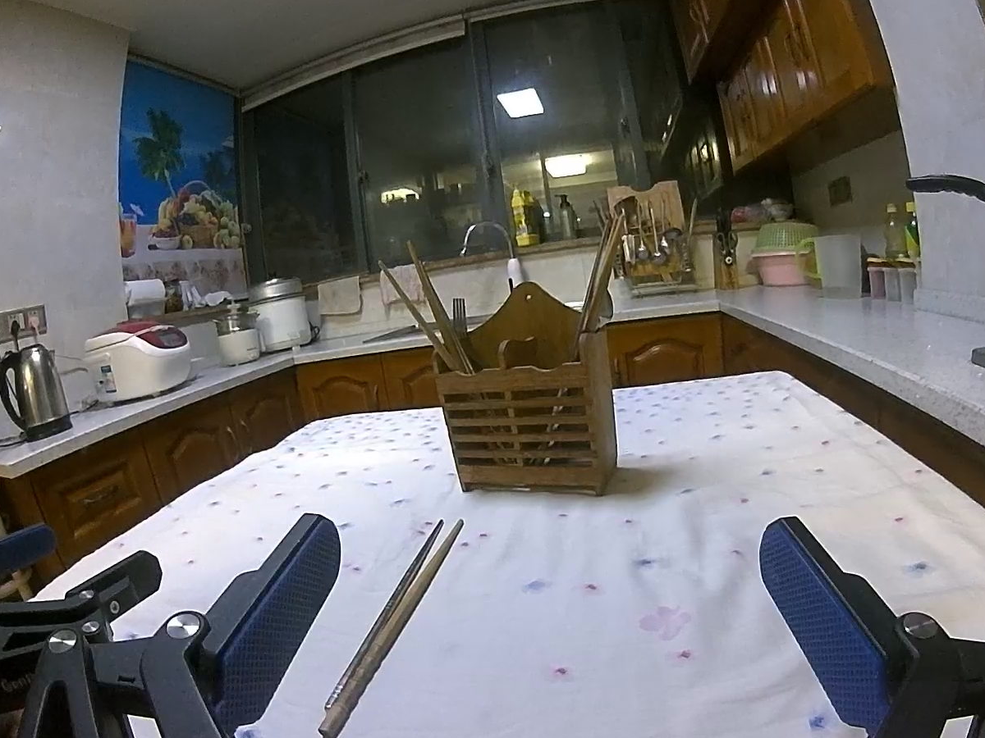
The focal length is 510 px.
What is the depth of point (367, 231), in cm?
221.3
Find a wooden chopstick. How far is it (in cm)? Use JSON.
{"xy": [382, 643], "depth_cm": 25.0}
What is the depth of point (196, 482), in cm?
108.6
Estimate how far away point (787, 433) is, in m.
0.47
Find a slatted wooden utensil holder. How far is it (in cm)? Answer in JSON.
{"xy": [533, 425], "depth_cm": 42.7}
